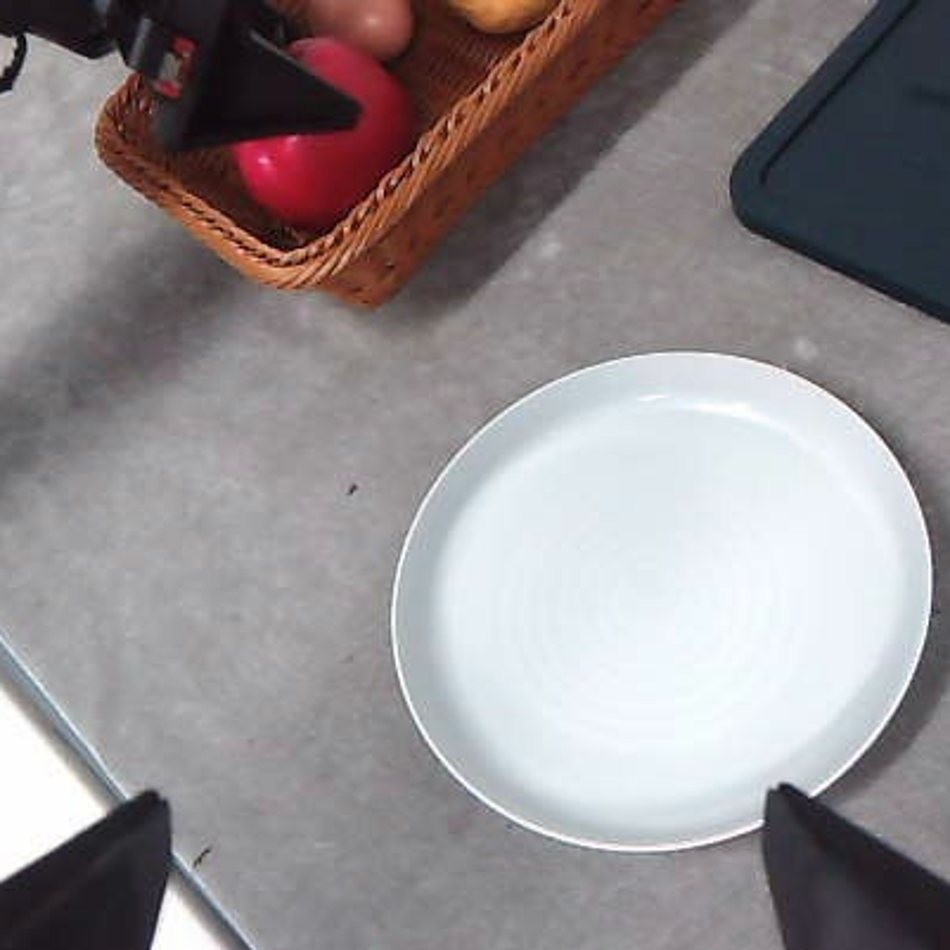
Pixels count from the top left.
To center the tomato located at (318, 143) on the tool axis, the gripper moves 2 in left and 3 in up.
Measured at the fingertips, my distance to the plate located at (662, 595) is 10 in.
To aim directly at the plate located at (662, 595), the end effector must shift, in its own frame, down.
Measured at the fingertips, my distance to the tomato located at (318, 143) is 15 in.
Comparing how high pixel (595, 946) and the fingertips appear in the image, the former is lower.
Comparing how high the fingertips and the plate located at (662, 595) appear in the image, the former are lower.
